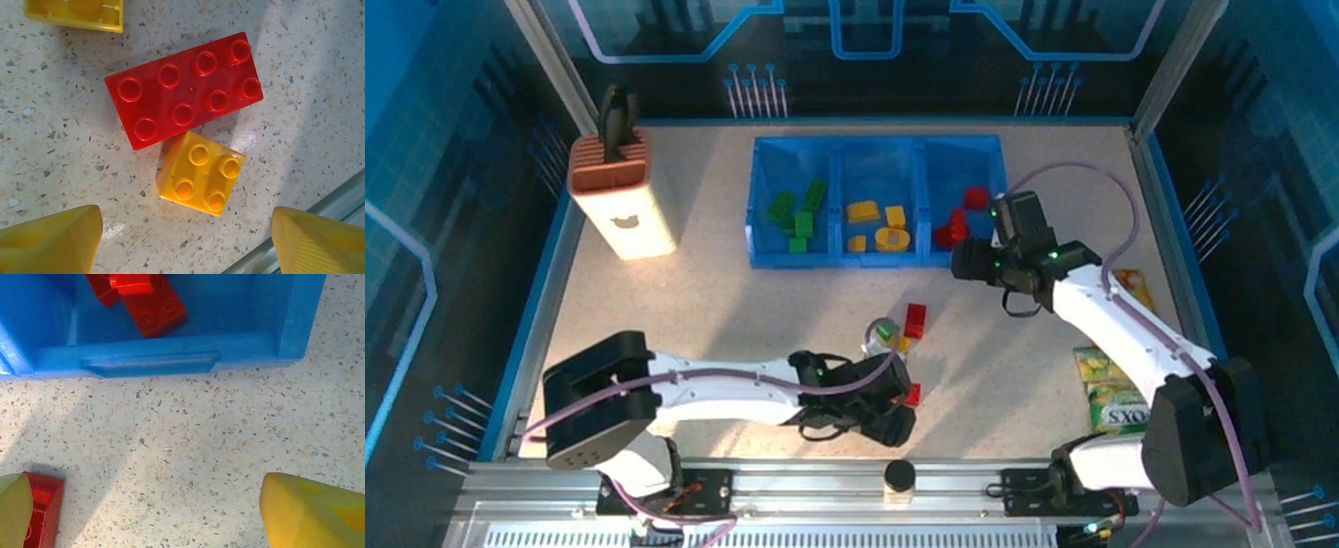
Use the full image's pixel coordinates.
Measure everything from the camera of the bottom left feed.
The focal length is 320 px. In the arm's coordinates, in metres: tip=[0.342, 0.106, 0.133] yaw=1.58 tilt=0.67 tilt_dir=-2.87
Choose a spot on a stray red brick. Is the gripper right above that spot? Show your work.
Stray red brick: at (41, 519)
Going straight down, the gripper lands at: (182, 456)
Gap right in the picture ~ -0.087 m
Gap up in the picture ~ -0.038 m
Picture right, in the arm's axes = (cos(yaw), sin(yaw)) = (cos(1.58), sin(1.58)) = (-0.009, 1.000)
Picture up, in the arm's axes = (-sin(yaw), cos(yaw)) = (-1.000, -0.009)
Move = gap right * picture right + gap up * picture up = -0.087 * (-0.009, 1.000) + (-0.038) * (-1.000, -0.009) = (0.039, -0.087) m
Target = tip + move = (0.342, 0.106) + (0.039, -0.087) = (0.381, 0.019) m
Distance to move = sqrt(0.039**2 + (-0.087)**2) = 0.095 m
Lined up (within 0.02 m)? 0.095 >= 0.02, so no
